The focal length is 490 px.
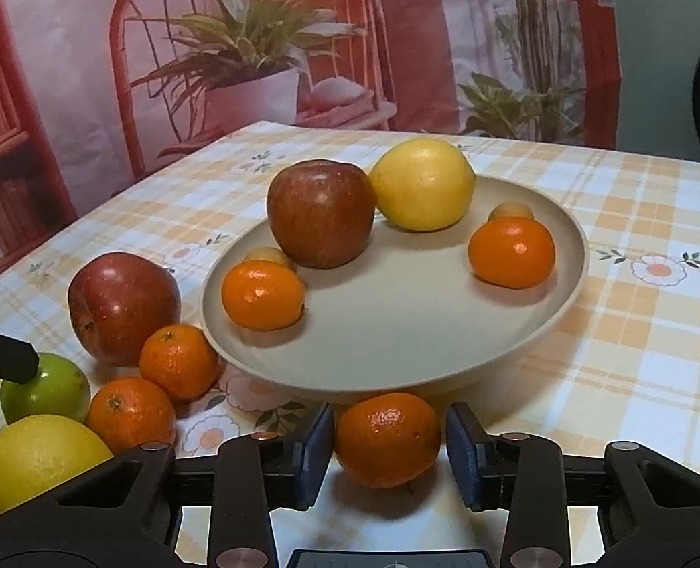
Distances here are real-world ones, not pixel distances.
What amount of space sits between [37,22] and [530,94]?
32.44 inches

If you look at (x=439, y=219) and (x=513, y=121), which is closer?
(x=439, y=219)

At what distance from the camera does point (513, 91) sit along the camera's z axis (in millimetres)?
818

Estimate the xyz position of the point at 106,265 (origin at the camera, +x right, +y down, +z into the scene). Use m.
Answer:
(-0.127, -0.010, 0.238)

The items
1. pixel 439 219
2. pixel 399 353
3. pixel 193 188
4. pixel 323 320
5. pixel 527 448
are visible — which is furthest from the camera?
pixel 193 188

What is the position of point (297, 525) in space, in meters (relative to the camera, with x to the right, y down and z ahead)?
(-0.019, 0.084, 0.160)

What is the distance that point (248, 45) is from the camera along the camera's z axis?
0.660 metres

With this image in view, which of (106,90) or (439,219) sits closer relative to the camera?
(439,219)

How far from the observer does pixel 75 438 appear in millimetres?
152

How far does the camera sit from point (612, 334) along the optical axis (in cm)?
20.1

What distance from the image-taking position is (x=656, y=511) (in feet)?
0.189

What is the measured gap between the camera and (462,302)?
23.8cm

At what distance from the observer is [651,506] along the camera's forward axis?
59mm

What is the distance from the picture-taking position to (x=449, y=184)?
27.2cm

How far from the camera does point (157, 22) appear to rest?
60.1cm

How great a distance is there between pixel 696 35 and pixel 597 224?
4.480 feet

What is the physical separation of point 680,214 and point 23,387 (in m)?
0.388

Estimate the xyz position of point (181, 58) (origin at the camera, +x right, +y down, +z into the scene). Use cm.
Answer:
(-24.6, -32.3, 64.0)

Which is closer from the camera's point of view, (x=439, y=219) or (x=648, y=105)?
(x=439, y=219)

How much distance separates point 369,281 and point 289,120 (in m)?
0.533

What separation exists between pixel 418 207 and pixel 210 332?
133 mm

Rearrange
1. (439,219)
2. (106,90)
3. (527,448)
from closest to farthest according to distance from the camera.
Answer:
(527,448)
(439,219)
(106,90)

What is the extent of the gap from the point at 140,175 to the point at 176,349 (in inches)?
22.87
